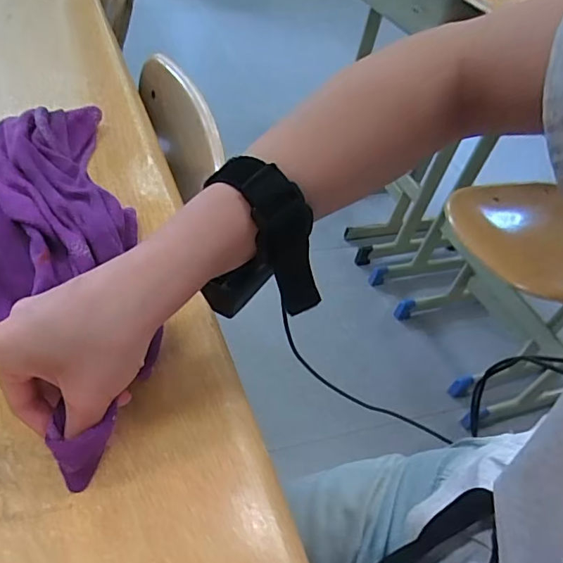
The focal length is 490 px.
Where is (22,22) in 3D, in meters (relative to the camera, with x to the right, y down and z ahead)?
(-0.329, -0.327, 0.612)

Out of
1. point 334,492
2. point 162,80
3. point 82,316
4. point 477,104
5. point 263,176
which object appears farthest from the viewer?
point 162,80

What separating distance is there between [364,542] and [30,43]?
64.1 cm

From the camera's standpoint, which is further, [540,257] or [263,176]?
[540,257]

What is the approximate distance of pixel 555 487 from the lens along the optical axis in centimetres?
25.3

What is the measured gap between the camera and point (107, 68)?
558 mm

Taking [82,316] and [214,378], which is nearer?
[82,316]

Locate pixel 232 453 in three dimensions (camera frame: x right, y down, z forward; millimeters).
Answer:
(-29, 100, 276)

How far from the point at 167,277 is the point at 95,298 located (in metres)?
0.035

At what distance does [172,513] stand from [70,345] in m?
0.105

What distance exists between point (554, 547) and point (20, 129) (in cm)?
45.0

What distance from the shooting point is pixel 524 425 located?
1255 millimetres

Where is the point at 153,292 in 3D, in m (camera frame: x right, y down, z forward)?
(-0.059, 0.005, 0.219)

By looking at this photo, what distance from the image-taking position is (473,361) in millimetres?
1352

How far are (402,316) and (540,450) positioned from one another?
1.230 metres

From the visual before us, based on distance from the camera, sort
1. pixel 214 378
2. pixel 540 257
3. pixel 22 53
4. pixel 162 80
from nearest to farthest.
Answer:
1. pixel 214 378
2. pixel 22 53
3. pixel 162 80
4. pixel 540 257

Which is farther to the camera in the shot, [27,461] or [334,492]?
[334,492]

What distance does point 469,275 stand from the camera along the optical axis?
1432 mm

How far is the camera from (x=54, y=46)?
56.8 cm

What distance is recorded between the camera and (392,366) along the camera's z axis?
1338 millimetres

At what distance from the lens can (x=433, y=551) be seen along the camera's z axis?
372mm

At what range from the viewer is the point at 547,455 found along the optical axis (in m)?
0.266

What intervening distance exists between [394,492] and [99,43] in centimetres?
60.3
